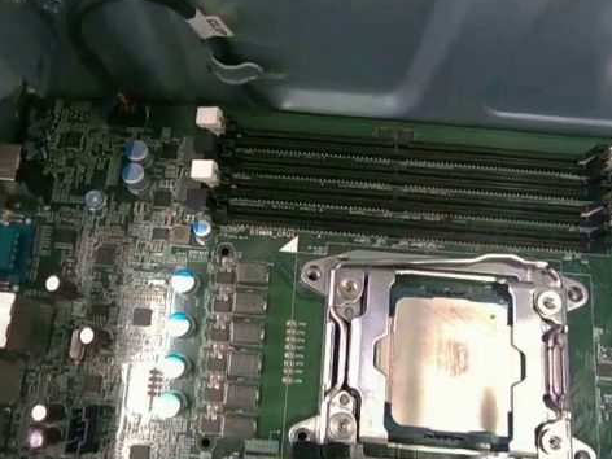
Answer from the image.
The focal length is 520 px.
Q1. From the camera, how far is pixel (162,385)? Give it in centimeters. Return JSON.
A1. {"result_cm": 16.9}

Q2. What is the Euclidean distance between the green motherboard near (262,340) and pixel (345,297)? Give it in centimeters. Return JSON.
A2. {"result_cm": 3.2}

